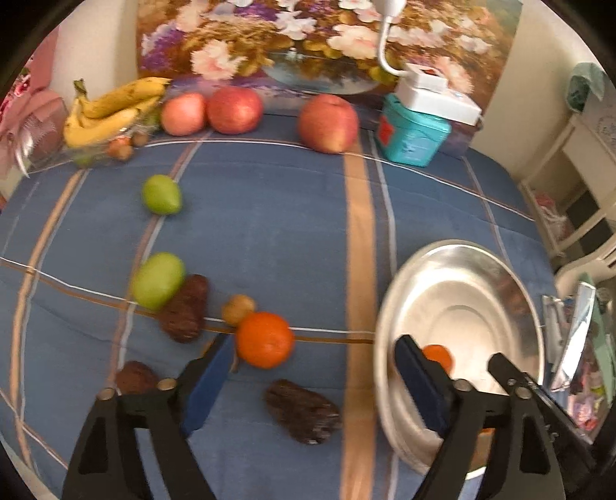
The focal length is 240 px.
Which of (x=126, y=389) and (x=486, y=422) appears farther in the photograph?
(x=126, y=389)

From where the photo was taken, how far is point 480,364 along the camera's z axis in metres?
0.19

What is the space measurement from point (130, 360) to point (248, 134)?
30.0cm

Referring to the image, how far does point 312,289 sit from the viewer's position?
198mm

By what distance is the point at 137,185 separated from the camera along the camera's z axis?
8.63 inches

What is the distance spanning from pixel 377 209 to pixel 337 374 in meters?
0.17

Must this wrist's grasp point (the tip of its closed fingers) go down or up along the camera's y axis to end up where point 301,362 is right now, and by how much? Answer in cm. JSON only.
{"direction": "down", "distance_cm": 3.6}

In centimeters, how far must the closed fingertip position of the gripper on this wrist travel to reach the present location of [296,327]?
5.5

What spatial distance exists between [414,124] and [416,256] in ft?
0.57

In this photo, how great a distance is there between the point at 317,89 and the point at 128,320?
37.3 centimetres

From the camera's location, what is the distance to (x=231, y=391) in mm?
155

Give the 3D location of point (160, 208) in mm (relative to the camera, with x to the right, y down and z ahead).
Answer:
(-149, -61, 194)

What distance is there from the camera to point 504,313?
212 mm

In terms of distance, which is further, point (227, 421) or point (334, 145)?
point (334, 145)

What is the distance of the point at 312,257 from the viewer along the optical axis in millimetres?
208

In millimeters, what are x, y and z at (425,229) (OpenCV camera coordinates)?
(127, -46, 241)

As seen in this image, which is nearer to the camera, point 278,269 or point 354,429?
point 354,429

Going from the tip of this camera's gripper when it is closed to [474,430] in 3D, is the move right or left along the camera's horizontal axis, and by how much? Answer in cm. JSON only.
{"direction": "right", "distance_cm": 4.8}

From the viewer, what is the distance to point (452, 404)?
0.202 feet

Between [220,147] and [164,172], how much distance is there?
7.8 centimetres

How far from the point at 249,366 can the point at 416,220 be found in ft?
0.73

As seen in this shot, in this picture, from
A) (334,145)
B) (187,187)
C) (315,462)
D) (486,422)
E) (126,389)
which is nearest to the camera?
(486,422)

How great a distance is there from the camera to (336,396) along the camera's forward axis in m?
0.16

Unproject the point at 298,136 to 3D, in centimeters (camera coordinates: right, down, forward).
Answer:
(-1.9, -18.3, 28.6)

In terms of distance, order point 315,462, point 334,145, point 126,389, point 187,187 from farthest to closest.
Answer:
point 334,145, point 187,187, point 315,462, point 126,389

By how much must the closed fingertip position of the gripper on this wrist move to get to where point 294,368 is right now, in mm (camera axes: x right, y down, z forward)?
(-13, 40, 39)

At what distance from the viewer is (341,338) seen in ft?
0.60
